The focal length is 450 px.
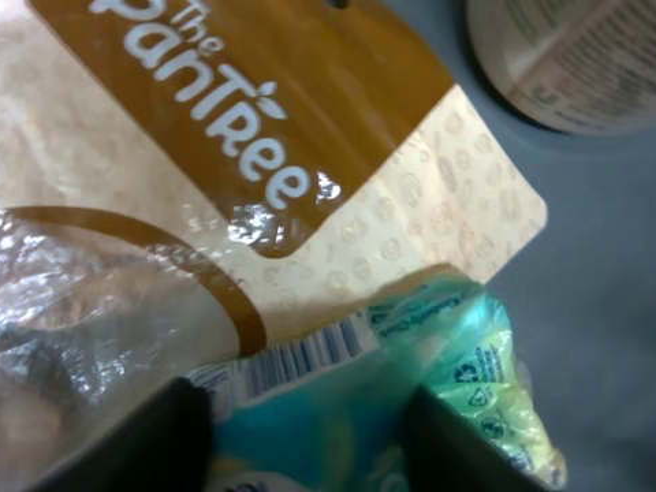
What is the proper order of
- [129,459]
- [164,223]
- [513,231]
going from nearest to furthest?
[129,459], [164,223], [513,231]

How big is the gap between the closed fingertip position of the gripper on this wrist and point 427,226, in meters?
0.048

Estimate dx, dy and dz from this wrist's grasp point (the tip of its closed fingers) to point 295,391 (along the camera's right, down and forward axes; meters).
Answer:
(0.001, -0.009, -0.019)

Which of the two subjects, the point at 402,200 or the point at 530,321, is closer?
the point at 402,200

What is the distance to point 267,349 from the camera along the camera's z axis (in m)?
0.088

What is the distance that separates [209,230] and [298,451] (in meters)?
0.043

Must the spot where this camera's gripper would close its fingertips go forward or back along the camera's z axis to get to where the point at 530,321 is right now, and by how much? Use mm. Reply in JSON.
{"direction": "forward", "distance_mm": 26}

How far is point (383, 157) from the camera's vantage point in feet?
0.308

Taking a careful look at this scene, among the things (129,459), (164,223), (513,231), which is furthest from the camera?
(513,231)

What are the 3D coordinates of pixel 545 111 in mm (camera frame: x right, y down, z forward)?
(53, -33, 112)

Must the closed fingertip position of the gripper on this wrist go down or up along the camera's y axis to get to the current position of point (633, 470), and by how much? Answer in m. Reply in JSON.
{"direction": "down", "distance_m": 0.026}

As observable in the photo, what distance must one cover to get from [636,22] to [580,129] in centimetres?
4.1

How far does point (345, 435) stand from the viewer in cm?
7.9

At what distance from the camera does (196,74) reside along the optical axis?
8.3 cm

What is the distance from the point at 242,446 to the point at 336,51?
7.9 cm

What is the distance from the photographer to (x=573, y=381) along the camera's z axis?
4.80 inches

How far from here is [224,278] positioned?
0.085 metres

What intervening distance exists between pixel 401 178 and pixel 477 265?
0.098 feet

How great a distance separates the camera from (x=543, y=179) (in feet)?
0.392

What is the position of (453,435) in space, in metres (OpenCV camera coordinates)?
(0.020, 0.030, 0.071)

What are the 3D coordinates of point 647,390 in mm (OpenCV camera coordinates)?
(85, 39, 123)

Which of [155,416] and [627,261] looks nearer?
[155,416]

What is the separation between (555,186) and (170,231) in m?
0.098

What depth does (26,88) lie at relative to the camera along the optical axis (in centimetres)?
7.5

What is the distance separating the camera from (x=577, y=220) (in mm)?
121

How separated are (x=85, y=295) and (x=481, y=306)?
0.076m

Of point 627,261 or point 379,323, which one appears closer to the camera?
point 379,323
